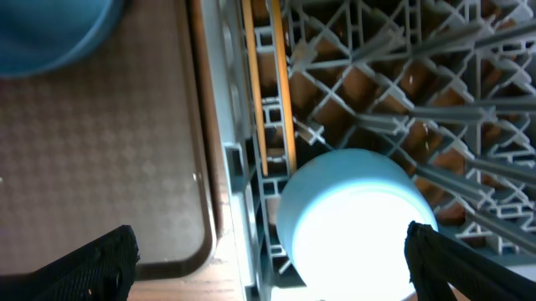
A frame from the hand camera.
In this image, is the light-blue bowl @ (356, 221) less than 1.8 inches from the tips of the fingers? No.
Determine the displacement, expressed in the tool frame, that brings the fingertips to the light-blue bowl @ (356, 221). 2.3 inches to the right, 1.7 inches down, 2.6 inches forward.
